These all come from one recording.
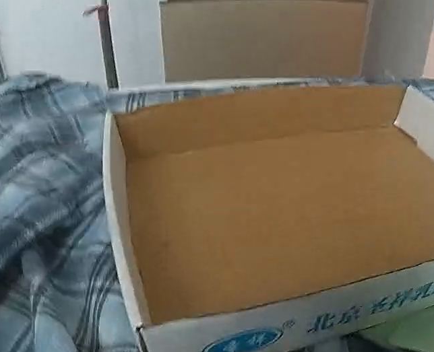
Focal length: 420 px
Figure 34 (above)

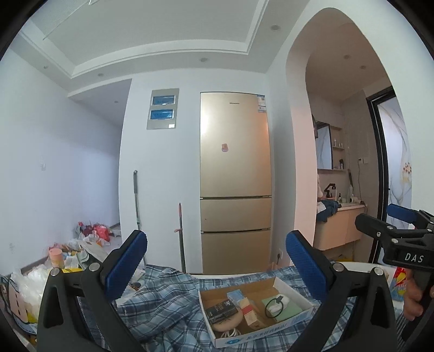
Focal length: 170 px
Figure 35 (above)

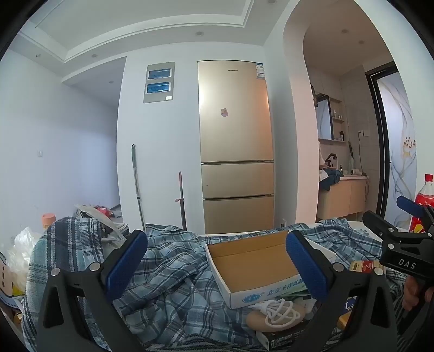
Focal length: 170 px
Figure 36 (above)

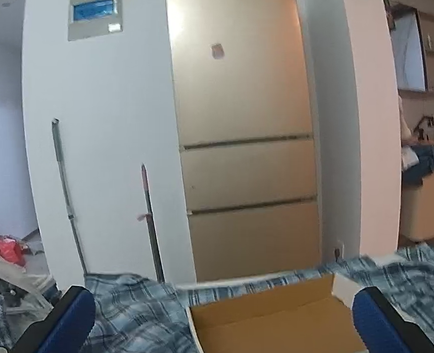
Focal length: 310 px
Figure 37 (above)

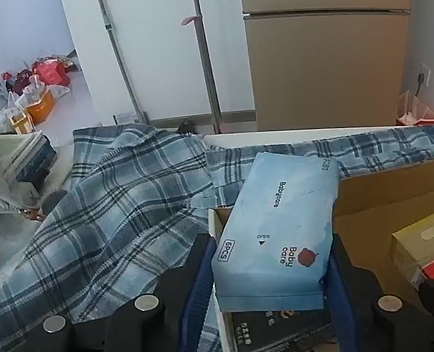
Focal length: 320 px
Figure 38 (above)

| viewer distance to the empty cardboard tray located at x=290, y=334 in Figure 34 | 14.9 cm |
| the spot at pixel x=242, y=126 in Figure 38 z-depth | 159.5 cm |
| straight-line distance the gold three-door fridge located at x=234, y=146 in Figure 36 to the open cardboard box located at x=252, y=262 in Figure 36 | 89.3 cm |
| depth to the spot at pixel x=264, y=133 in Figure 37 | 115.7 cm |
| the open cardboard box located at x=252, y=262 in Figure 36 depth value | 34.7 cm |
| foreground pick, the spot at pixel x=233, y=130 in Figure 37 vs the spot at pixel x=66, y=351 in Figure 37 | the spot at pixel x=66, y=351 in Figure 37 |
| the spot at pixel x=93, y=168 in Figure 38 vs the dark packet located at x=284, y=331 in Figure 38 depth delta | 15.6 cm |
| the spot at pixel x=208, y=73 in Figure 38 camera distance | 118.3 cm |
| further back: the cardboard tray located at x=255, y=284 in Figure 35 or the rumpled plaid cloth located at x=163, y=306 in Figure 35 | the cardboard tray |
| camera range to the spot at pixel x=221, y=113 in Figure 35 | 117.1 cm |
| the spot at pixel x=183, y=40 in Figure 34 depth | 100.8 cm |
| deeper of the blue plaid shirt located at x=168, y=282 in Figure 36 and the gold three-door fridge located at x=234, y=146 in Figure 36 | the gold three-door fridge |
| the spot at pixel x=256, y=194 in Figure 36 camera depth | 117.0 cm |
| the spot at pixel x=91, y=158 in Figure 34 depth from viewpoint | 29.4 cm |
